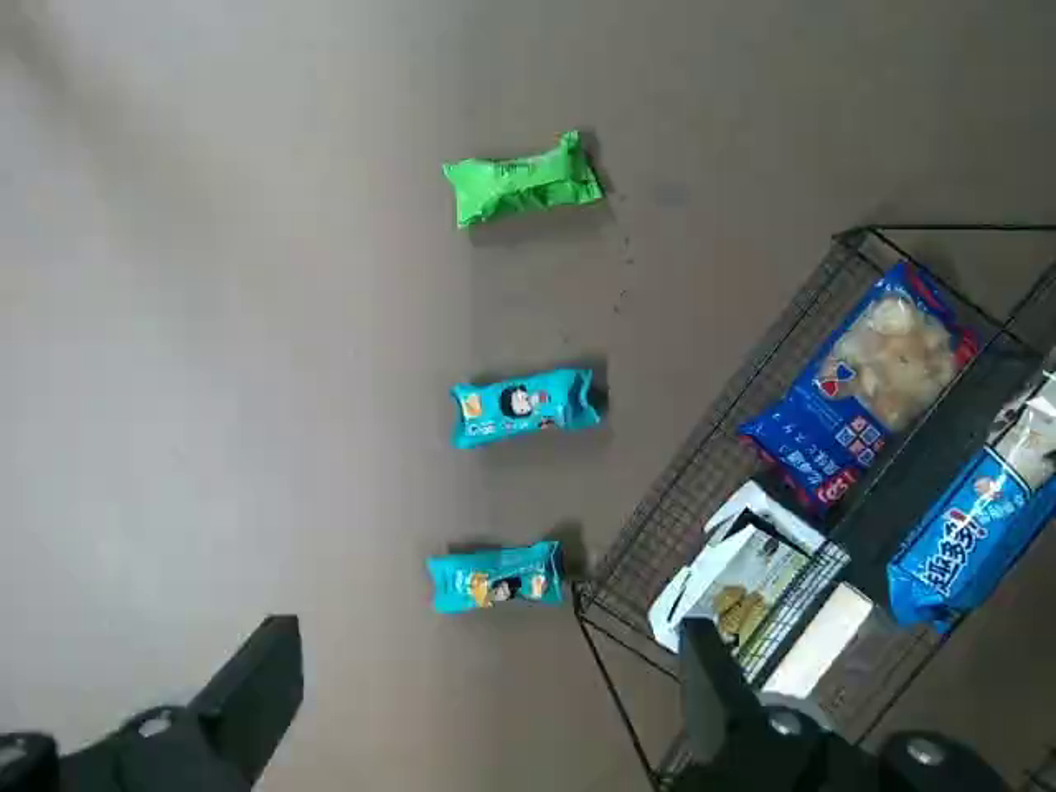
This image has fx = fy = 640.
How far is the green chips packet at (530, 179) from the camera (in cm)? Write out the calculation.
True span ≈ 11.5 cm
Edge pixels: (456, 199), (588, 165)
Span in pixels = √((588 − 456)² + (199 − 165)²) = 136 px
Distance from the camera = focal length × true span ÷ span in pixels = 640 × 11.5 ÷ 136 = 54.1 cm
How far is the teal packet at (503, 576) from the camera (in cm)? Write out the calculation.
True span ≈ 11.2 cm
Edge pixels: (434, 583), (559, 571)
Span in pixels = √((559 − 434)² + (583 − 571)²) = 126 px
Distance from the camera = focal length × true span ÷ span in pixels = 640 × 11.2 ÷ 126 = 56.9 cm
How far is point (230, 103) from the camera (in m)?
0.555
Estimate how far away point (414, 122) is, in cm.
55.4
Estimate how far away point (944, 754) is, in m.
0.087
